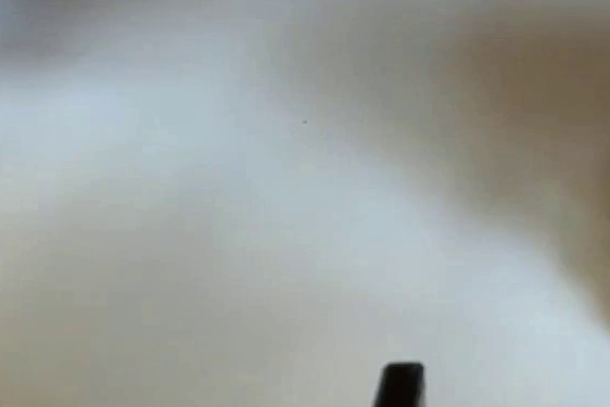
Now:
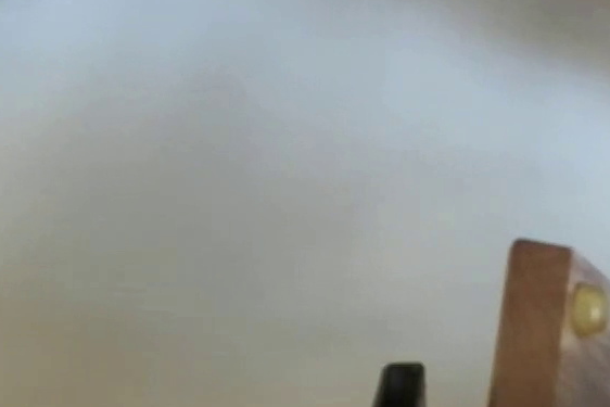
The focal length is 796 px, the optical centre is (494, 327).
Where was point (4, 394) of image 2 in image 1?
out of view
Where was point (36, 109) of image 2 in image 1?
[22, 202]
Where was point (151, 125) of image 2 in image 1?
[121, 232]
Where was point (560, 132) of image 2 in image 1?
[490, 294]
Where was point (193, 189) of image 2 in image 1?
[144, 297]
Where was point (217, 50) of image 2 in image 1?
[198, 173]
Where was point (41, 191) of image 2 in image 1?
[6, 278]
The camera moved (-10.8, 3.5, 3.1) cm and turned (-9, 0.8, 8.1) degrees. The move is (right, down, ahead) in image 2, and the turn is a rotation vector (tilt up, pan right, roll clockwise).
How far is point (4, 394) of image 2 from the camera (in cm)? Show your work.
Same point in image 1: out of view, so can't triangulate
Estimated depth: about 92.7 cm
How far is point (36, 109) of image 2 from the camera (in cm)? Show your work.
Same point in image 1: (22, 202)
Lens distortion: small
Corrected for the turn = (22, 202) rotated by (9, -0.8, -8.1) degrees = (-31, 141)
Shift in x = -31 - 36 = -67 px
Pixels from centre = -31 - 494 = -525 px
Depth = (focal length * move right - pixels from centre * move ahead) / shift = (796 * (-10.8) - (-525) * 3.1) / (-67) = (-8596.8 - (-1627.5)) / (-67) = -6969.3 / (-67) = 104.0 cm
